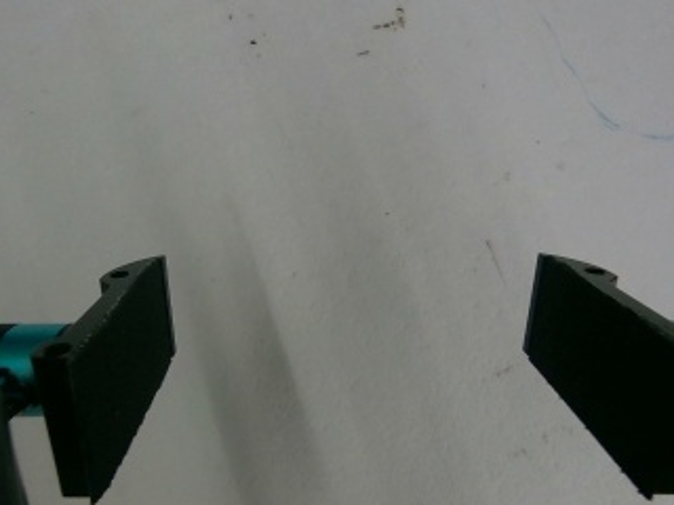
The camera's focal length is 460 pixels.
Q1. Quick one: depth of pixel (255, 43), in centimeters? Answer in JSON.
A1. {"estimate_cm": 16.8}

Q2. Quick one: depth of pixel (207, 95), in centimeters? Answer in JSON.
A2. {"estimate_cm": 16.3}

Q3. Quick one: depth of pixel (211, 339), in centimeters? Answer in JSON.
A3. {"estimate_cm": 15.0}

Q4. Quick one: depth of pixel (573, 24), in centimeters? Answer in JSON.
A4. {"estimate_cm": 19.1}

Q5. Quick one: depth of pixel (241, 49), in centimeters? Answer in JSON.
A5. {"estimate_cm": 16.7}

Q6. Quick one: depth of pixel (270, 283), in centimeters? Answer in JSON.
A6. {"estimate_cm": 15.6}

